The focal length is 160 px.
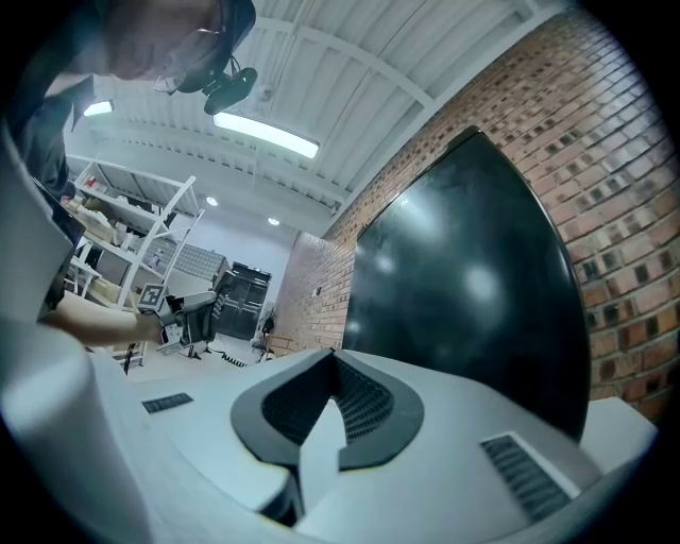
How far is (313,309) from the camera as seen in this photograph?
1834 millimetres

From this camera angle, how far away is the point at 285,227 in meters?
5.091

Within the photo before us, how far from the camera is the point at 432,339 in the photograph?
0.529ft

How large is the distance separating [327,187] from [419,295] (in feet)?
7.390

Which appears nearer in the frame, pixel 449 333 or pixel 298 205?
pixel 449 333

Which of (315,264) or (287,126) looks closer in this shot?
(287,126)

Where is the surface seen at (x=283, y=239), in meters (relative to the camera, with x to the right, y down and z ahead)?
(-1.807, -0.998, 5.130)

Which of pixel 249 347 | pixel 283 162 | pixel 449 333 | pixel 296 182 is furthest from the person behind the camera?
pixel 249 347

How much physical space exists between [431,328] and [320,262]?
6.832ft

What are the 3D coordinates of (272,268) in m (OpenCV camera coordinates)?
(-2.081, -0.045, 4.929)

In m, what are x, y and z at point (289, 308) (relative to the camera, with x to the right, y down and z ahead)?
(-0.987, 0.798, 3.172)

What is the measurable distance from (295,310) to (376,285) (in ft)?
8.263

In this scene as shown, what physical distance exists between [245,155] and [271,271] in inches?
146.31

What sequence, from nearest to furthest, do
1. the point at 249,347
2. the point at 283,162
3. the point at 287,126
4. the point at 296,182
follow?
the point at 287,126, the point at 283,162, the point at 296,182, the point at 249,347

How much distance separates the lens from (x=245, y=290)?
555.1cm

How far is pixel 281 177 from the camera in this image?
216.6 centimetres

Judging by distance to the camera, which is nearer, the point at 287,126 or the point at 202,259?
the point at 287,126

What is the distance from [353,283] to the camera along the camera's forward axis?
0.427 metres

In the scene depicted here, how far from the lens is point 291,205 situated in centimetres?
227.7

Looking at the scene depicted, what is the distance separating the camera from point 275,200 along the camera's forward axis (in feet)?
7.193

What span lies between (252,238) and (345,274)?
4.439m

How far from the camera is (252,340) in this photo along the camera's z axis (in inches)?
194.29

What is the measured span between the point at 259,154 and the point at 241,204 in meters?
0.955
